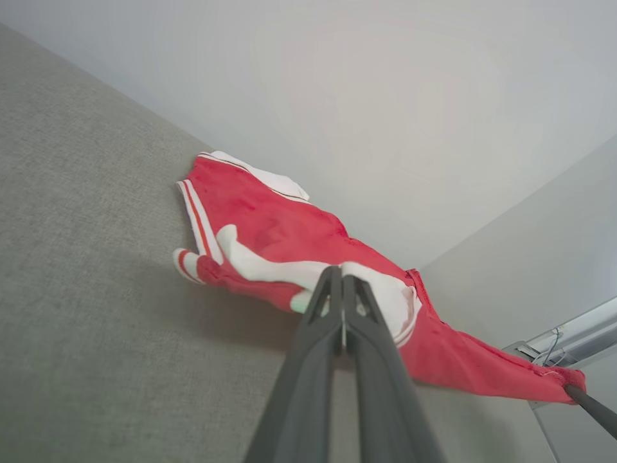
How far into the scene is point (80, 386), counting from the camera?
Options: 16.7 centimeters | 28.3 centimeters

16.7 centimeters

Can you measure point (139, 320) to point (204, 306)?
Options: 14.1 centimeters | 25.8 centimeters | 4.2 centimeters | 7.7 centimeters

4.2 centimeters

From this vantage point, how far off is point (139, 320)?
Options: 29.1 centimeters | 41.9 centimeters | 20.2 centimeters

20.2 centimeters

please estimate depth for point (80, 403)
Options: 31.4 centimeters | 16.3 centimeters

16.3 centimeters

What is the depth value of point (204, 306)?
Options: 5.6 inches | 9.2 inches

9.2 inches

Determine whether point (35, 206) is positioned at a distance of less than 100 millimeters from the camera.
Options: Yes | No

No

